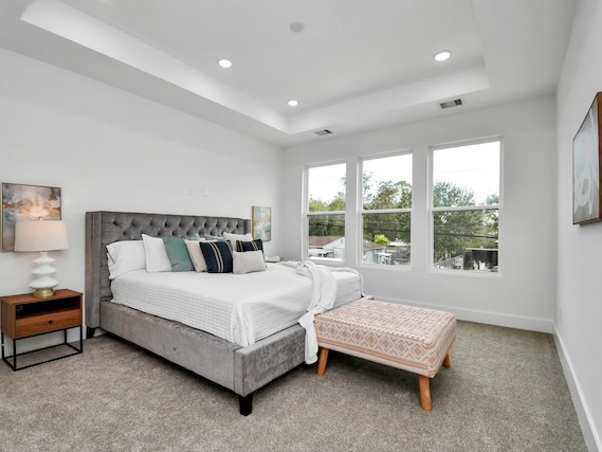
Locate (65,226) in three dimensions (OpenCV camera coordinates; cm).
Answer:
(-212, 0, 287)

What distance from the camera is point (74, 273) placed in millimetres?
3233

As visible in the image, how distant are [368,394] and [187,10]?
326 centimetres

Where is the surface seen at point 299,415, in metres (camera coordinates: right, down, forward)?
(-0.01, 1.15, 1.98)

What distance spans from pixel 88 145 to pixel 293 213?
128 inches

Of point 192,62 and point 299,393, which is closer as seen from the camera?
point 299,393

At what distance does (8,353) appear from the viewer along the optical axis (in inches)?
110

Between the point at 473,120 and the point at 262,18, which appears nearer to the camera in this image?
the point at 262,18

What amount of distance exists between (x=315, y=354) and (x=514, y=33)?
9.51 ft

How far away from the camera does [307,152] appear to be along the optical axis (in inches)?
220

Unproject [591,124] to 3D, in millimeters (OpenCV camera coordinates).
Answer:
(1520, -532, 1735)

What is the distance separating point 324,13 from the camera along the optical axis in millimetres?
2680

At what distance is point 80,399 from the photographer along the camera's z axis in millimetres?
2107

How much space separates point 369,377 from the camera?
99.0 inches

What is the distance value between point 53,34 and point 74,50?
0.23 m

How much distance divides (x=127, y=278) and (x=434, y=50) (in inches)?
147

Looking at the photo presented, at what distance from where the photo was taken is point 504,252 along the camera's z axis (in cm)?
393

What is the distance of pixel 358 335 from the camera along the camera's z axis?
2330 millimetres

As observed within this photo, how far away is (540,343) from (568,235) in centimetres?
127

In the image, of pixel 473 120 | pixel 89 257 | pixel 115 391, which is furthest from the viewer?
pixel 473 120

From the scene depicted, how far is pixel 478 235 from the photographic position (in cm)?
416

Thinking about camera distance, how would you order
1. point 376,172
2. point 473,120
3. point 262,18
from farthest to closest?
1. point 376,172
2. point 473,120
3. point 262,18

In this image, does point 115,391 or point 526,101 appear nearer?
point 115,391
